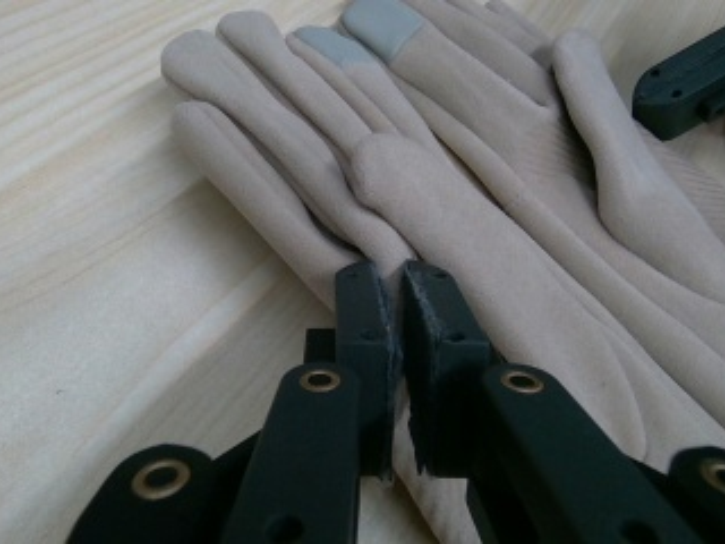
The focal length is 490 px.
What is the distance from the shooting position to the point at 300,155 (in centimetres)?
12.2

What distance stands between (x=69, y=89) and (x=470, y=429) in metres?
0.14

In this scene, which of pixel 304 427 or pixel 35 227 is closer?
pixel 304 427

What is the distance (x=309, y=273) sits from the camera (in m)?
0.10

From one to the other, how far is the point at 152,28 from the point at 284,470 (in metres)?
0.16

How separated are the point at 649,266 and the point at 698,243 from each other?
0.02m

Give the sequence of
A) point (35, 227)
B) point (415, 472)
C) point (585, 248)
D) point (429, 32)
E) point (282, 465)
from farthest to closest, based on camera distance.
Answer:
point (429, 32)
point (585, 248)
point (35, 227)
point (415, 472)
point (282, 465)

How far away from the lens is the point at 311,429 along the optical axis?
61mm

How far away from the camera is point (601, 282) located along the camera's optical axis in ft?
0.49

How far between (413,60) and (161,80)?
0.08 m

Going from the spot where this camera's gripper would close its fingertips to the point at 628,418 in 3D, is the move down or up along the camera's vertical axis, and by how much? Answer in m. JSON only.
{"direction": "down", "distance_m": 0.025}

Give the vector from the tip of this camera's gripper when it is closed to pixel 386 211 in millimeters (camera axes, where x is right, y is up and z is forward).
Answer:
(0, 22, 5)

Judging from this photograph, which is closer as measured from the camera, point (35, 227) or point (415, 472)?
point (415, 472)

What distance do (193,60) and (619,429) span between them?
0.14m

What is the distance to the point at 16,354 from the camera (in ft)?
0.35

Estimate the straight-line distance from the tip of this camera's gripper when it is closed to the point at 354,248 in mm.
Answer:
16

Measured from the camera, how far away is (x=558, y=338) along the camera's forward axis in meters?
0.12

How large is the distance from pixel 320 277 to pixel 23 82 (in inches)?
4.30

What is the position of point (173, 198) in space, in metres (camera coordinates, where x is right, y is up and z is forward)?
(-0.052, 0.020, 0.134)

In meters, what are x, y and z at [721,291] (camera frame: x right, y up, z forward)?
(0.116, -0.006, 0.161)

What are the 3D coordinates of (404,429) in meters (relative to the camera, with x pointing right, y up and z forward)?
(0.008, -0.030, 0.092)

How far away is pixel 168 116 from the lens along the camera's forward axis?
5.71 inches

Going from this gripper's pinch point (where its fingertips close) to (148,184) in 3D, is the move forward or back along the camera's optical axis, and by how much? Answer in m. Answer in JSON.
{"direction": "forward", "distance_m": 0.020}

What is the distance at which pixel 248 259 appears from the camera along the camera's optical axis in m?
0.13

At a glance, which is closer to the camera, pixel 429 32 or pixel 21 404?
pixel 21 404

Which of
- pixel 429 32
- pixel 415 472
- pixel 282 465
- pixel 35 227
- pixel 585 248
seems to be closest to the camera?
pixel 282 465

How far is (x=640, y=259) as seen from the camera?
0.16 m
